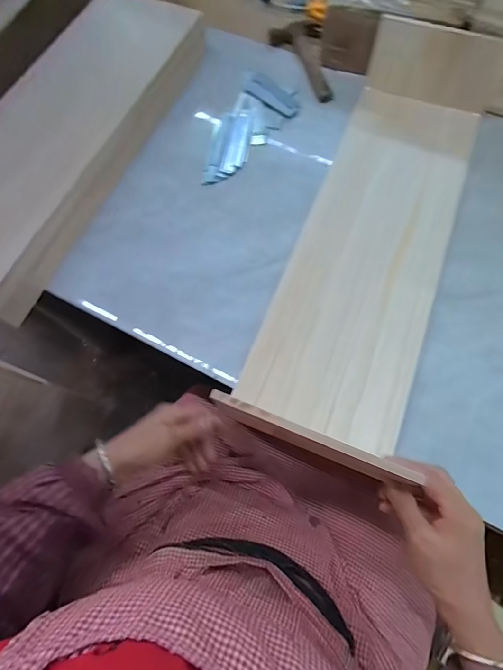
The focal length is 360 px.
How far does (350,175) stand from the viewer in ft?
1.784

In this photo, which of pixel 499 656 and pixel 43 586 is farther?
pixel 43 586

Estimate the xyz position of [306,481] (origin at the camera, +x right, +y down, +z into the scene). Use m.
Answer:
(0.083, 0.217, 0.544)

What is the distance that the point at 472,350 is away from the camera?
1.504ft

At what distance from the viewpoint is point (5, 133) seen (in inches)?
19.66

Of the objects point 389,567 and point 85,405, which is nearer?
point 389,567

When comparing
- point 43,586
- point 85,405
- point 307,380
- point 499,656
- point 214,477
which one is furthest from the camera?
point 85,405

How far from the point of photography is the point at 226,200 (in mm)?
555

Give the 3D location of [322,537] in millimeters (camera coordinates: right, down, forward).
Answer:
(93, 264, 479)

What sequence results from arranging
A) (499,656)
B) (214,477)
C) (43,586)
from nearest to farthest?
(499,656) < (43,586) < (214,477)

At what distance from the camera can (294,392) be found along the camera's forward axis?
0.440 meters

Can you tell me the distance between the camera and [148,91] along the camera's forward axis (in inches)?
22.55

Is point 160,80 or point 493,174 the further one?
point 160,80

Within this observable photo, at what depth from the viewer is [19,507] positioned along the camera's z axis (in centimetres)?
33.5

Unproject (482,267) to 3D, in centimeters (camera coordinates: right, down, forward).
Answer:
(31.7, -9.3, 49.0)

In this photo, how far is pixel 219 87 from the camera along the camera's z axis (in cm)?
62.1

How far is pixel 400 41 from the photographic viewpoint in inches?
20.86

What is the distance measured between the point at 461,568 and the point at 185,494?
1.066 feet

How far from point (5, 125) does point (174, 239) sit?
27.5 cm

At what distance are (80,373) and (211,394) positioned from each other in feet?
3.137

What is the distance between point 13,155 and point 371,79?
1.840 feet

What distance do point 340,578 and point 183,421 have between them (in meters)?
0.264

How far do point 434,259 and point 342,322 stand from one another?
0.522ft
